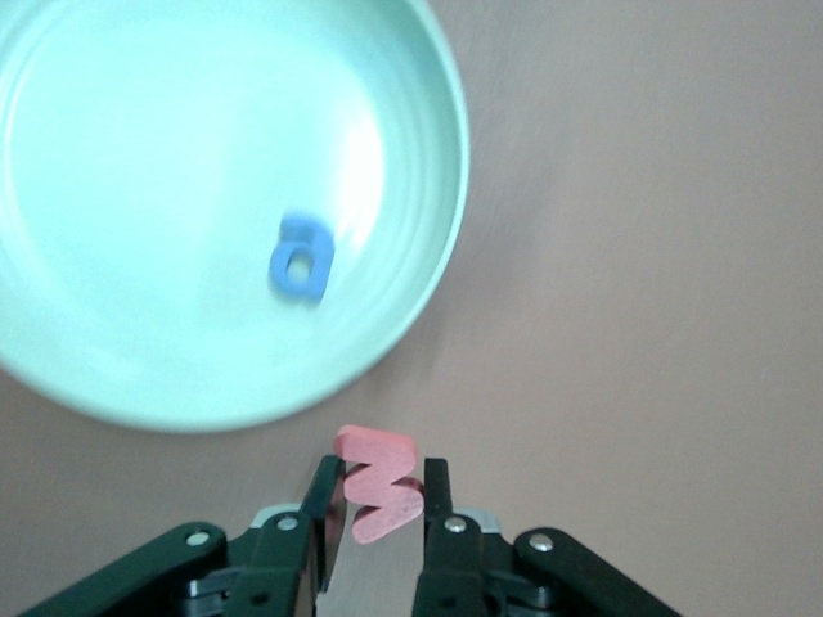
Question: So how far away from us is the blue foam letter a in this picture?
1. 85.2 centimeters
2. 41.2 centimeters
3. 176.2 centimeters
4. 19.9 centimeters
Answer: 4

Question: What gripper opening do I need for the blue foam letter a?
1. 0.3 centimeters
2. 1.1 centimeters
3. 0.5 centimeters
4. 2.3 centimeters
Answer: 4

